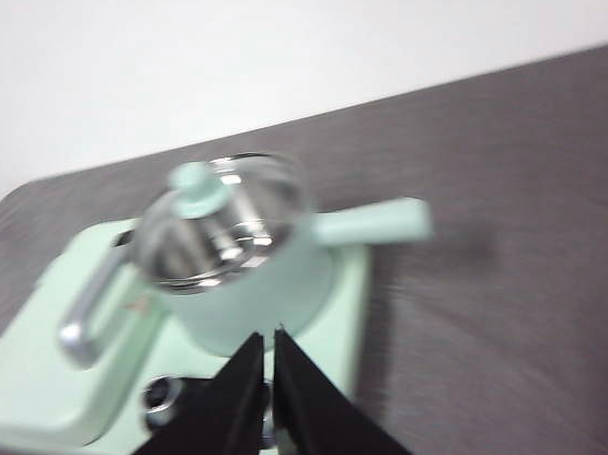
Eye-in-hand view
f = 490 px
Tell me the distance between the camera and the lid at (229, 210).
16 in
Is the lid at (229, 210) leftward or rightward of the gripper?
left
